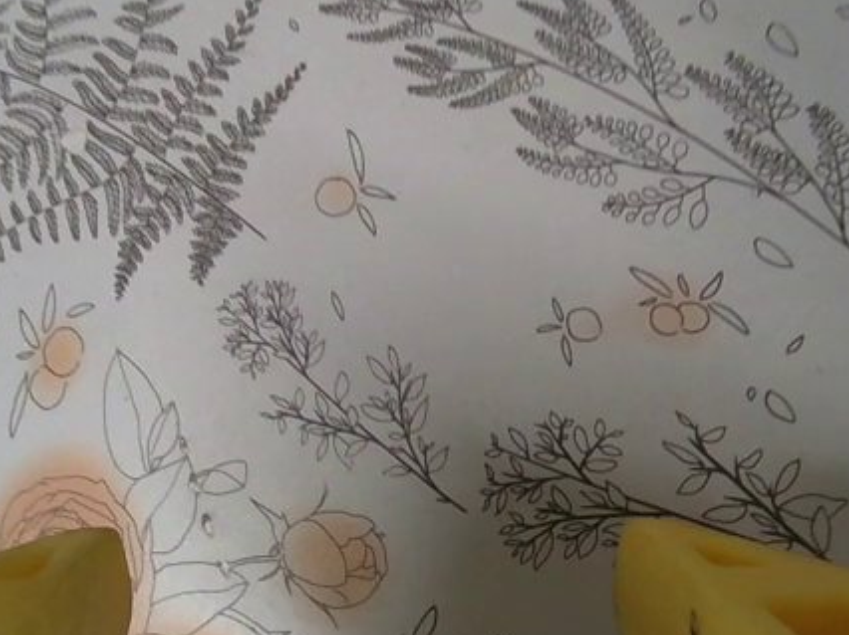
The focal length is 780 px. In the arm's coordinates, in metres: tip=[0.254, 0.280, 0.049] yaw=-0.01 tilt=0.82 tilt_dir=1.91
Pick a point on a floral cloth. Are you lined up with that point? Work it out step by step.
Floral cloth: pixel (377, 186)
Where the gripper would land if it went straight down: (448, 548)
Error right in the picture ≈ -0.010 m
Error up in the picture ≈ 0.065 m
Picture right, in the arm's axes = (cos(yaw), sin(yaw)) = (cos(-0.01), sin(-0.01)) = (1.000, -0.010)
Picture up, in the arm's axes = (-sin(yaw), cos(yaw)) = (0.010, 1.000)
Move = error right × picture right + error up × picture up = -0.010 × (1.000, -0.010) + 0.065 × (0.010, 1.000) = (-0.009, 0.065) m
Goal = tip + move = (0.254, 0.280) + (-0.009, 0.065) = (0.245, 0.345) m
Length of the move = √((-0.009)² + 0.065²) = 0.066 m
Lined up (within 0.02 m)? 0.066 ≥ 0.02, so no
